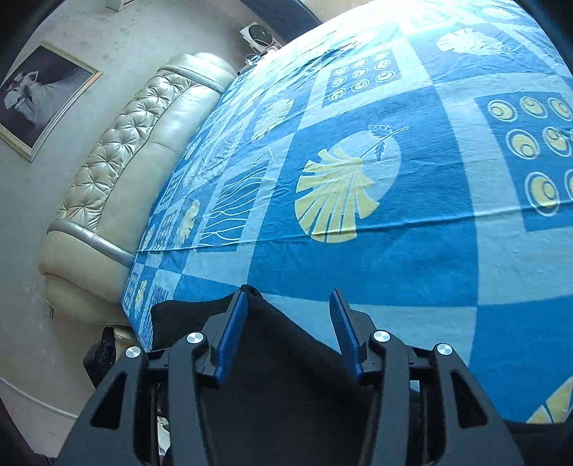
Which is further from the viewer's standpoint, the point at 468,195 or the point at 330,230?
the point at 330,230

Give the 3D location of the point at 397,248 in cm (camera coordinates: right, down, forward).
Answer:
(7.8, 0.6, 14.5)

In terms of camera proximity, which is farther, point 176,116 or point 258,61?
point 258,61

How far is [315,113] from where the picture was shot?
1.005 ft

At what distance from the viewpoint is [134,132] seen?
0.901 metres

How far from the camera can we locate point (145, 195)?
0.912 meters

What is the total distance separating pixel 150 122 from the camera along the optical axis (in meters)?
0.955

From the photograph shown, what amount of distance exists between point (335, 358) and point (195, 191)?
0.577 m

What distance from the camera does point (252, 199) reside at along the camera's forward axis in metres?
0.313

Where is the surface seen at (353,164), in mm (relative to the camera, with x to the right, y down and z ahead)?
(66, -77, 207)

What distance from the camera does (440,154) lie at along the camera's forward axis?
0.469 ft

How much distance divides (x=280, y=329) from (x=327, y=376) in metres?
0.054

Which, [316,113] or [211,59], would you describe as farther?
[211,59]

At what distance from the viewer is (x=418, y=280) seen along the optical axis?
12.5 cm

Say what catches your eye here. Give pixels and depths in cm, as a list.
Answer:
- pants (272, 343): 16.2 cm
- blue bed cover (393, 251): 14.6 cm
- padded cream headboard (125, 161): 86.6 cm

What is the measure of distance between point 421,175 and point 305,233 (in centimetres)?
12.0

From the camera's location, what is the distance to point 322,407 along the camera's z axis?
114 millimetres

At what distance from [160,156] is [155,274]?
0.761 m
